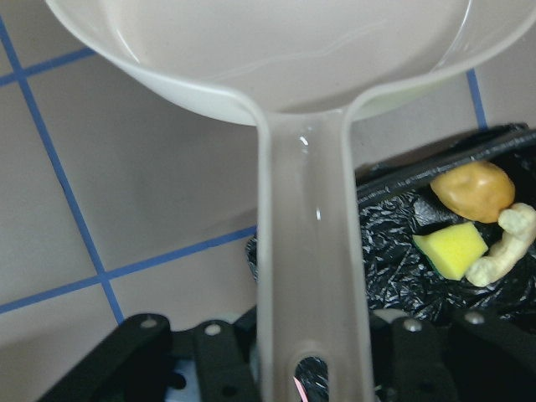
(1) What would you say the width of the roll @ (x=477, y=188) is? A rough figure will do.
Solution: 6 centimeters.
